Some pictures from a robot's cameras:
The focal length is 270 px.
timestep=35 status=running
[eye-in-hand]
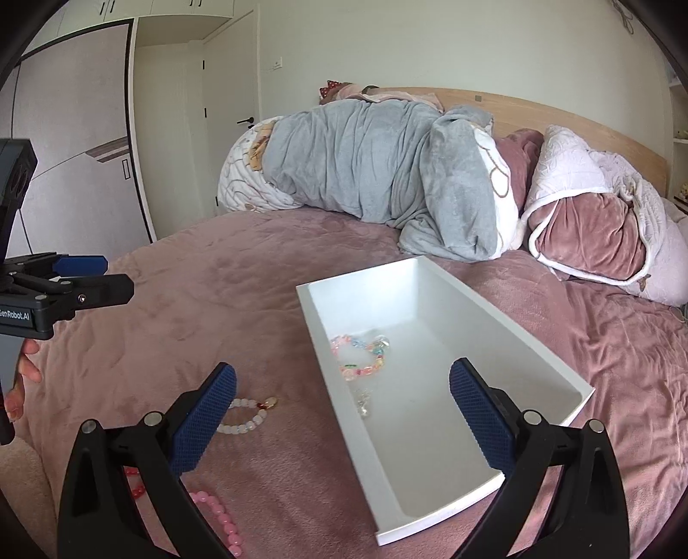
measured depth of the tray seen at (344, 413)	6.4 in
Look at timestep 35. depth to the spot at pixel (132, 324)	15.9 in
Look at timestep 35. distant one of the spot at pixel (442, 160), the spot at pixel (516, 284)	the spot at pixel (442, 160)
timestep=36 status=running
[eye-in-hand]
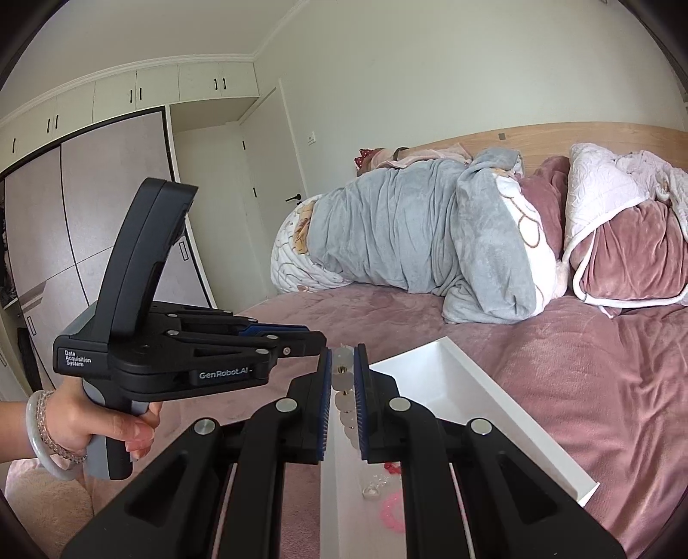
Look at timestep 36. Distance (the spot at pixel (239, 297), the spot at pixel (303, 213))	70.2 in
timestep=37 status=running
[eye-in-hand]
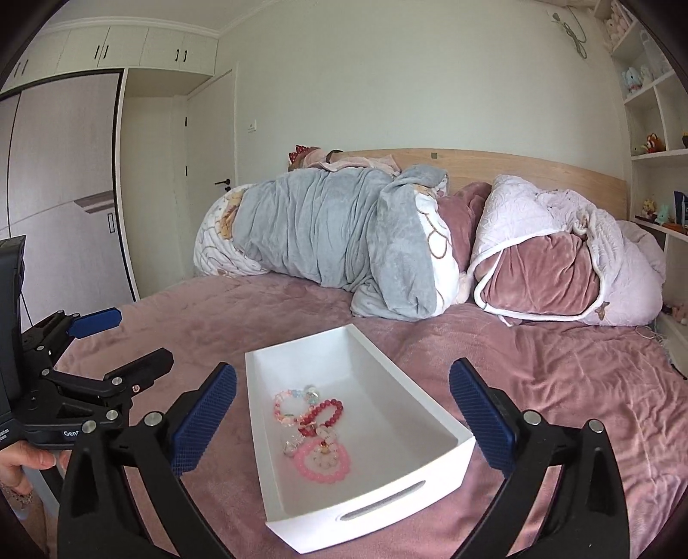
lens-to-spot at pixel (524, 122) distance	32.6 in
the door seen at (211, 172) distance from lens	77.9 in
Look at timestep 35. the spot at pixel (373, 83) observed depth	42.5 in
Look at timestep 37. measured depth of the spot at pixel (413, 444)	10.4 in
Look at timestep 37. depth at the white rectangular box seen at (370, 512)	6.4 in
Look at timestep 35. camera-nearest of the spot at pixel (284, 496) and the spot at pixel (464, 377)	the spot at pixel (464, 377)
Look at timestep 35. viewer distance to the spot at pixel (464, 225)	20.0 in
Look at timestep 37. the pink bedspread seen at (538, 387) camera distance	15.4 in
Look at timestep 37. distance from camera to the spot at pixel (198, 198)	85.8 in
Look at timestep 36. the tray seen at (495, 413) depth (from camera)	7.9 in
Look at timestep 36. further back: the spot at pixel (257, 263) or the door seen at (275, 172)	the spot at pixel (257, 263)
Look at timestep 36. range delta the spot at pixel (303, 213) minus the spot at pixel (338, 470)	34.2 in
